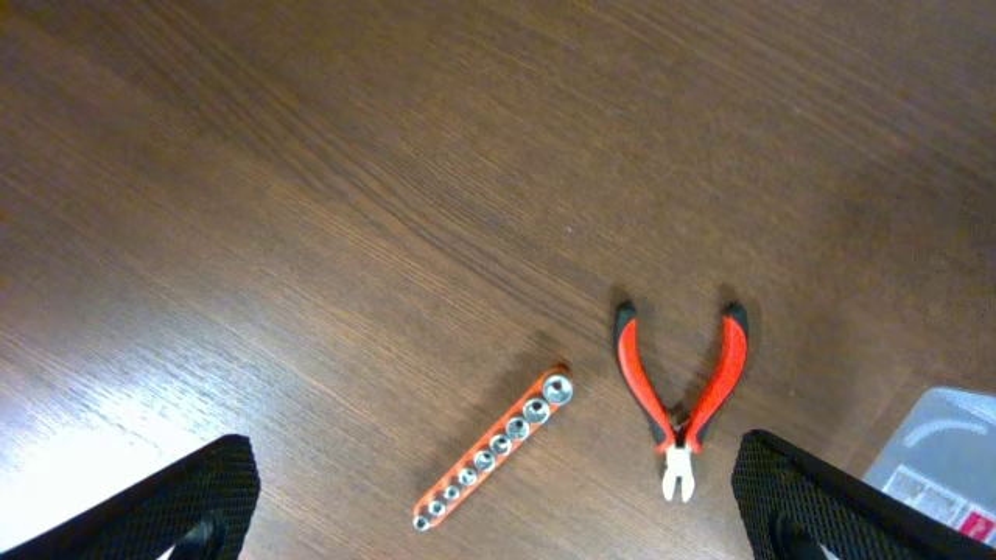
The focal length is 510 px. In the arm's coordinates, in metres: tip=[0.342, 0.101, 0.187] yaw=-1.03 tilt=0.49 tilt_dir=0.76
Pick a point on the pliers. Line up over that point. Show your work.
Pliers: at (679, 442)
Going straight down, the gripper lands at: (535, 347)
Gap right in the picture: about 0.078 m
Gap up in the picture: about -0.049 m
Picture right, in the arm's axes = (cos(yaw), sin(yaw)) = (cos(-1.03), sin(-1.03)) = (0.515, -0.857)
Picture up, in the arm's axes = (-sin(yaw), cos(yaw)) = (0.857, 0.515)
Move = gap right * picture right + gap up * picture up = 0.078 * (0.515, -0.857) + (-0.049) * (0.857, 0.515) = (-0.002, -0.092) m
New position = tip + move = (0.342, 0.101) + (-0.002, -0.092) = (0.340, 0.009) m
Distance to move = sqrt((-0.002)^2 + (-0.092)^2) = 0.092 m
Lined up already (within 0.02 m)? 0.092 >= 0.02, so no
